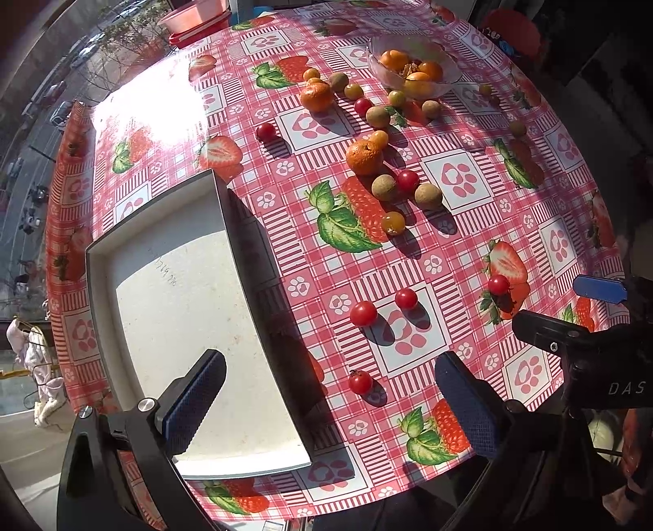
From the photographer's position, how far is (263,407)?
0.216m

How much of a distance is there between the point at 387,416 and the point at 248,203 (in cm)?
25.4

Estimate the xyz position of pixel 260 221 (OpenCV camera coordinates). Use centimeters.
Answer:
(-6.8, -5.7, 23.7)

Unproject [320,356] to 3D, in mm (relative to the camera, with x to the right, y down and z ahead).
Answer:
(-7, 71, 223)

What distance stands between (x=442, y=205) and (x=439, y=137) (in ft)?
0.311

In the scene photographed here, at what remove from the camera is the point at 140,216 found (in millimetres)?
213

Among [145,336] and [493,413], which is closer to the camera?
[493,413]

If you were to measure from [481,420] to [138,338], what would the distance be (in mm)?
312

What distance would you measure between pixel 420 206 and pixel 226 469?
33.3cm

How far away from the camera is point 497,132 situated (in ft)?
0.811

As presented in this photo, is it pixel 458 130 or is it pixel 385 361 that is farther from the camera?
pixel 458 130

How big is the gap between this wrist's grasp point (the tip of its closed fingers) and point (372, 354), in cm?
10.6

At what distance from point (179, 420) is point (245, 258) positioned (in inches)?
7.29

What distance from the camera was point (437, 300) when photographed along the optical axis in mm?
226

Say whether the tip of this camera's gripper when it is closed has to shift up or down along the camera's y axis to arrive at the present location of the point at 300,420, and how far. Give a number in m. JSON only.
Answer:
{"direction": "down", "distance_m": 0.093}

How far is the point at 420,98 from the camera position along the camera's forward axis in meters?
0.239

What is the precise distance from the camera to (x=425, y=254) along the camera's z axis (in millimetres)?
231

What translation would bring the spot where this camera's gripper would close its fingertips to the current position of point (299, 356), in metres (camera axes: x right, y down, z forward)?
(-0.027, 0.036, 0.093)

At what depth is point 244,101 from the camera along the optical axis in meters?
0.256

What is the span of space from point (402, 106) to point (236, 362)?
34.6 centimetres

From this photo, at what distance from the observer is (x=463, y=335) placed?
0.222m

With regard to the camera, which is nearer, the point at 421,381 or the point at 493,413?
the point at 493,413

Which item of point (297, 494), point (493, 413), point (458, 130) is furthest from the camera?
point (458, 130)

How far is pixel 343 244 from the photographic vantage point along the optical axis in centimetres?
23.3

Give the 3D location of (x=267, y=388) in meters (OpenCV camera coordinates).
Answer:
(-0.059, 0.103, 0.218)

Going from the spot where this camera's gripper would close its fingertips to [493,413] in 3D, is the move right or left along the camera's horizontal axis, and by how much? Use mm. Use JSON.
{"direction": "right", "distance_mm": 53}

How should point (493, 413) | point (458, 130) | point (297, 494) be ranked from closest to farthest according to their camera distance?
point (493, 413) → point (297, 494) → point (458, 130)
